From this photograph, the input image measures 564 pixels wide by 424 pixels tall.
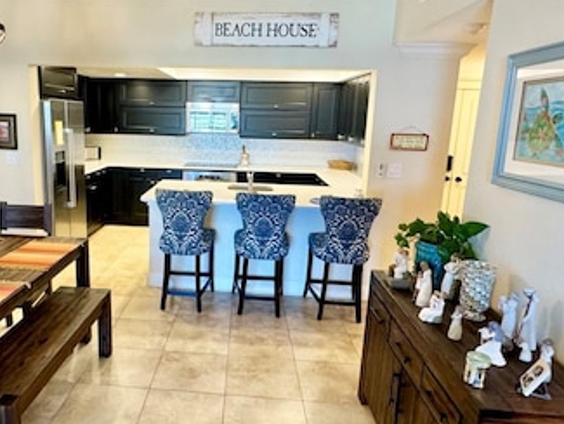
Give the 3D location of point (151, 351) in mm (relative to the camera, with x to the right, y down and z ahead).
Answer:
(-926, 972, 3039)

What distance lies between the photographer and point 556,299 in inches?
73.6

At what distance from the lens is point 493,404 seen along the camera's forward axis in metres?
1.50

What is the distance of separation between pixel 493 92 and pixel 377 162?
1.86m

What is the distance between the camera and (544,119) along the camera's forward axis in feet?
6.36

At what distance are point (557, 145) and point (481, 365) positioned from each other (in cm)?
87

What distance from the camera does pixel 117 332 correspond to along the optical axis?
10.7 ft

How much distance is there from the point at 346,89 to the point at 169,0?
2629 millimetres

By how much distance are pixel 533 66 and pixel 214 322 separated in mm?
2663

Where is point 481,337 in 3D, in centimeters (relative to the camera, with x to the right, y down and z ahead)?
(68, 44, 176)

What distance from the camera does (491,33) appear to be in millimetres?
2356

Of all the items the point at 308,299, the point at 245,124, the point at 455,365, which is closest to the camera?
the point at 455,365

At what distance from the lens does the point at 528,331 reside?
180 centimetres

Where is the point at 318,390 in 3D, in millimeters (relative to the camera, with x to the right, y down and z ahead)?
(187, 1084, 2859)

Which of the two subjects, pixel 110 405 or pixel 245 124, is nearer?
pixel 110 405

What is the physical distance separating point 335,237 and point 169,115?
11.6 feet

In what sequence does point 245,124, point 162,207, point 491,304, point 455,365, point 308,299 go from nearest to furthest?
1. point 455,365
2. point 491,304
3. point 162,207
4. point 308,299
5. point 245,124

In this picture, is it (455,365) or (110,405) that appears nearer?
(455,365)

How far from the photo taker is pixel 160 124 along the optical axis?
613 centimetres

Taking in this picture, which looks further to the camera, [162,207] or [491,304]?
[162,207]

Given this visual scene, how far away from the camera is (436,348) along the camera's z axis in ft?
6.08

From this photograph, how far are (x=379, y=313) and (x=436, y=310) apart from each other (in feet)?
1.65

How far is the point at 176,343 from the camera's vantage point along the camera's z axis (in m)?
3.20
